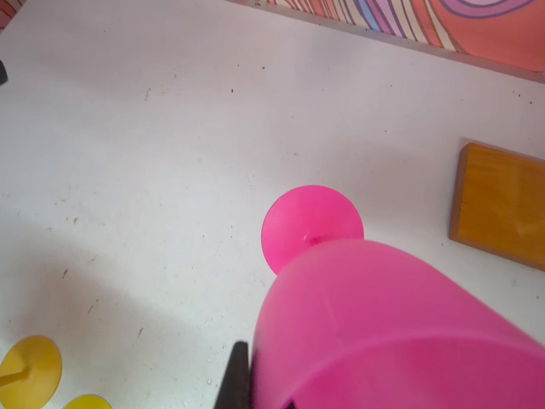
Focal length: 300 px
Between the spot at pixel (113, 18) and the spot at pixel (14, 181), which is nearer the lens? the spot at pixel (14, 181)
The spot at pixel (140, 60) vs the spot at pixel (255, 367): is the first one farther from the camera? yes
Need the farther of the spot at pixel (2, 324) and the spot at pixel (53, 3) from the camera. the spot at pixel (53, 3)
Guess how far the spot at pixel (420, 120) is from the lens. (in centimetres) ~42.9 centimetres
